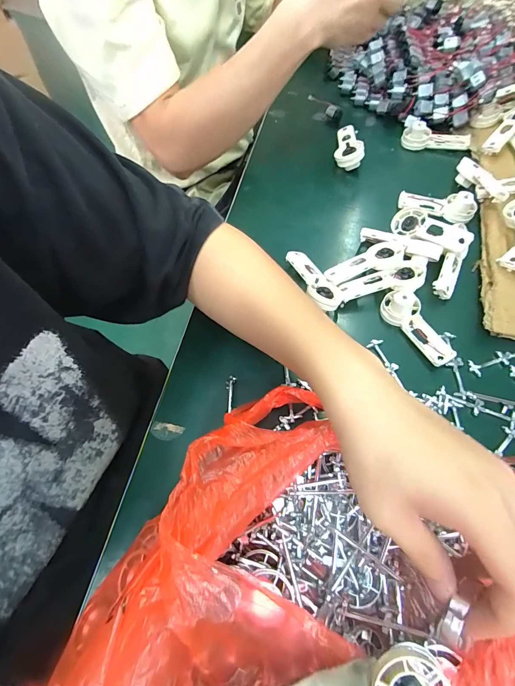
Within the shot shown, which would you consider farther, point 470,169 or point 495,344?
point 470,169

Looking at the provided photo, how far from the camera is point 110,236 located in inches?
9.91

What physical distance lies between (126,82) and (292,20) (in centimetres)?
20.6

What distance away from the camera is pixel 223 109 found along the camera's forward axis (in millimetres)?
470

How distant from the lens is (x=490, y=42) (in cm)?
51.4

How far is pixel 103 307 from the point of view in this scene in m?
0.33

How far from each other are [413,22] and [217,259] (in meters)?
0.56

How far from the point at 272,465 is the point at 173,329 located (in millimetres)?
508

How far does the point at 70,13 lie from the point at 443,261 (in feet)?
1.71

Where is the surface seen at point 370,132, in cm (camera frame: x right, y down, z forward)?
(18.6, -34.5, 57.7)

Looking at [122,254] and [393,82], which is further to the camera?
[393,82]

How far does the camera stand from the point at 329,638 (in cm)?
19.3

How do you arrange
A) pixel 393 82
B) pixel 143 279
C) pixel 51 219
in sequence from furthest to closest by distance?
pixel 393 82 > pixel 143 279 > pixel 51 219

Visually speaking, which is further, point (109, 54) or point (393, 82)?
point (393, 82)

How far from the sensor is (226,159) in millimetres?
689

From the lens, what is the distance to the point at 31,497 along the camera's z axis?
0.949 ft

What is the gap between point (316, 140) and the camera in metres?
0.55

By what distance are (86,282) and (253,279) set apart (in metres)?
0.14

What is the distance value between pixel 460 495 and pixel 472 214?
0.40 metres

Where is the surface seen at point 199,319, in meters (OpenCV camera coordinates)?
(-0.061, -0.024, 0.361)

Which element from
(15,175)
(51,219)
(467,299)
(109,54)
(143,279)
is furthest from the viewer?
(109,54)

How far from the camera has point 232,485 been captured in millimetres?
239

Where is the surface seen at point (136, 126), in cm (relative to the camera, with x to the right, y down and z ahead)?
(-17.0, -30.1, 49.7)
